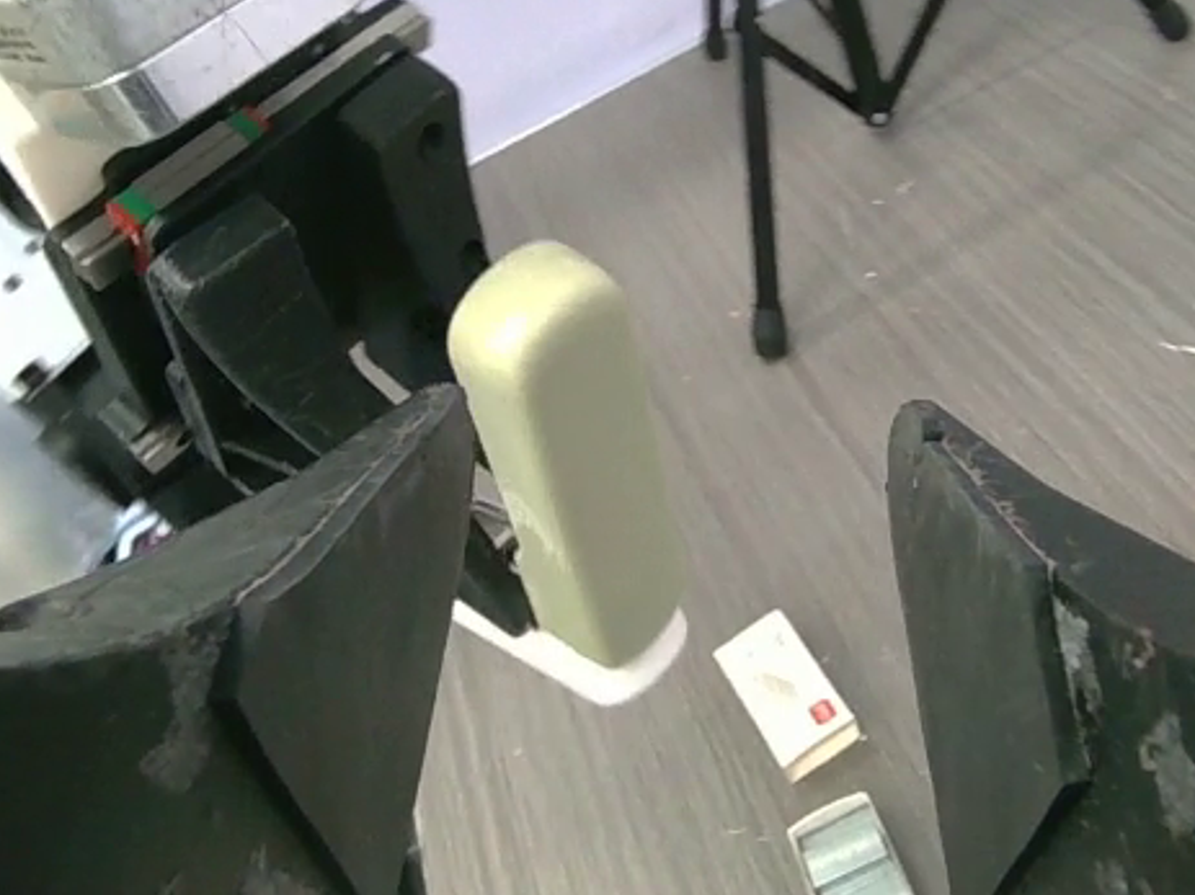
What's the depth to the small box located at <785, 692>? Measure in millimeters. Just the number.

410

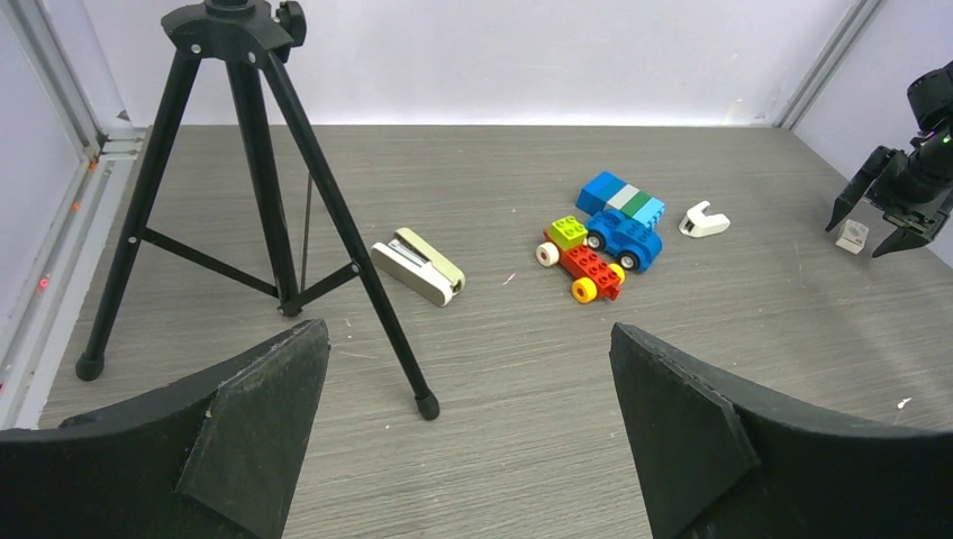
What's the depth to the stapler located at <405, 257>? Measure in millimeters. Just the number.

522

